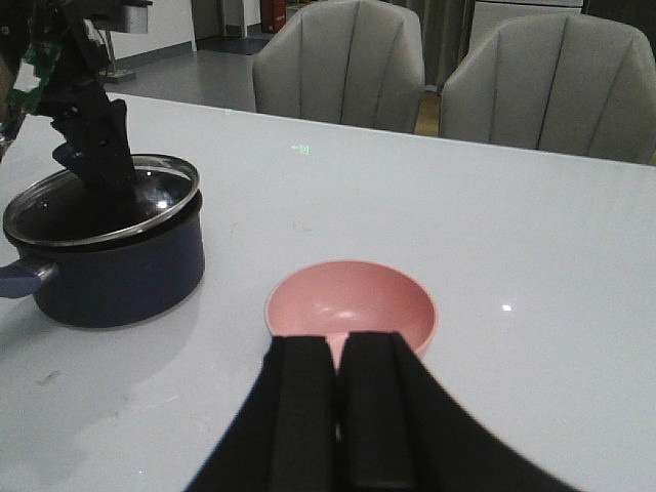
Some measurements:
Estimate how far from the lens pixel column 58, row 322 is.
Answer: The camera is 0.46 m from pixel column 58, row 322.
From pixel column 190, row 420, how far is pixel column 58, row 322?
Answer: Roughly 0.18 m.
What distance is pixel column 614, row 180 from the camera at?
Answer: The camera is 0.76 m from pixel column 614, row 180.
